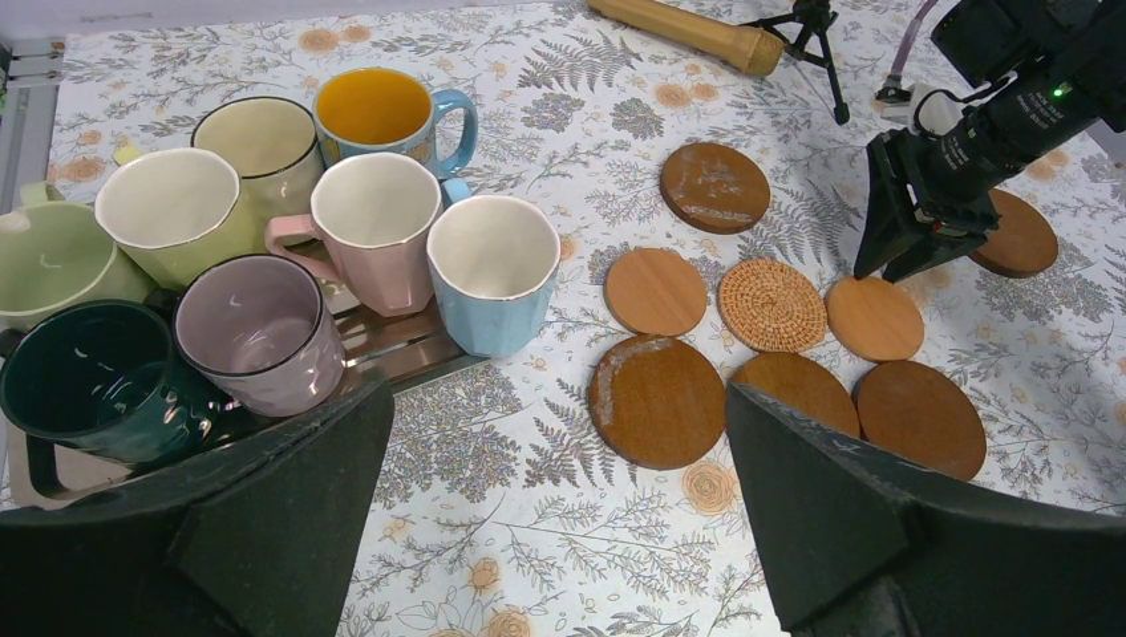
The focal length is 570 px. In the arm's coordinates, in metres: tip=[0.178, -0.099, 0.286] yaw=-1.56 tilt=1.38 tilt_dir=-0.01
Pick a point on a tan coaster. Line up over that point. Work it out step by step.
Tan coaster: at (772, 308)
Where the gripper would land: (515, 547)
Offset right in the image: about 0.217 m
Offset up in the image: about 0.202 m
Image right, in the arm's axes = (cos(yaw), sin(yaw)) = (cos(-1.56), sin(-1.56)) = (0.011, -1.000)
Image up, in the arm's axes = (-sin(yaw), cos(yaw)) = (1.000, 0.011)
Move = offset right * image right + offset up * image up = 0.217 * (0.011, -1.000) + 0.202 * (1.000, 0.011) = (0.204, -0.215) m
Goal = tip + move = (0.178, -0.099) + (0.204, -0.215) = (0.382, -0.314) m
Length of the move = sqrt(0.204^2 + (-0.215)^2) = 0.296 m
Already lined up (within 0.02 m)? 0.296 >= 0.02, so no
